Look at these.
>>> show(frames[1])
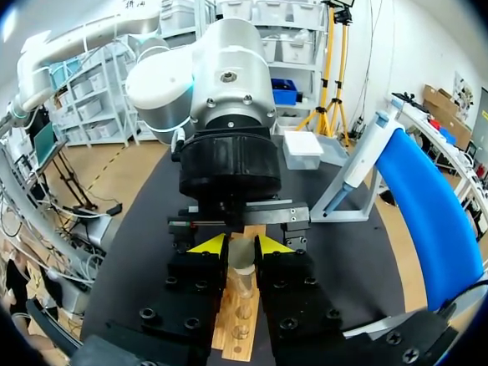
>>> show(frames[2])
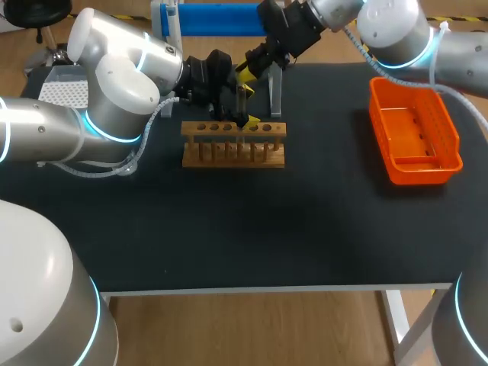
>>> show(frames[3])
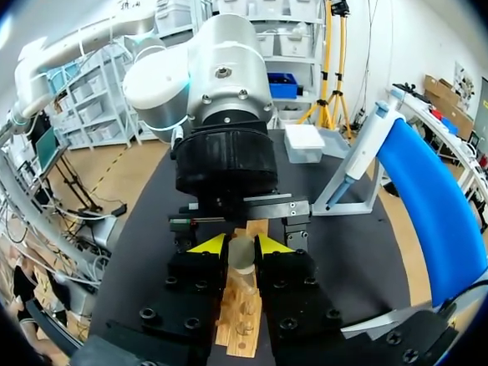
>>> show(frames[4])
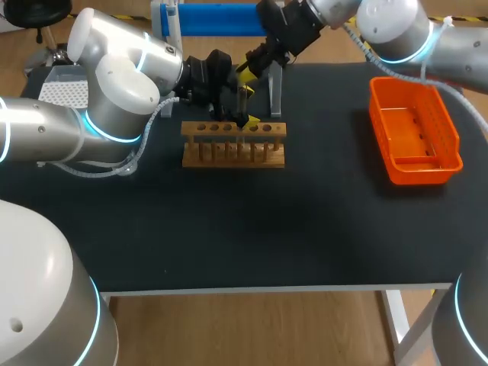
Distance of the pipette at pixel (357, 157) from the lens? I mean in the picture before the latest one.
Around 8.3 inches.
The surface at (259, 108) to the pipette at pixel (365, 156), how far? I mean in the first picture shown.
My estimate is 6.4 inches.
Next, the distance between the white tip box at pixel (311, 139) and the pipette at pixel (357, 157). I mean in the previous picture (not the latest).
About 11.5 inches, straight-line.
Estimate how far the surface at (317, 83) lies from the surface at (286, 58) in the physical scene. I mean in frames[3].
27.4 inches
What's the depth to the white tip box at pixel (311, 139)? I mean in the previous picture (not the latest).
19.1 inches or so.
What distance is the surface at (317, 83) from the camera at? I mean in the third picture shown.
Maybe 68.8 inches.
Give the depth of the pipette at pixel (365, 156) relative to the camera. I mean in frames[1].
Somewhere near 8.0 inches.
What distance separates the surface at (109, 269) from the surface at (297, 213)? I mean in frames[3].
It's about 17.4 inches.
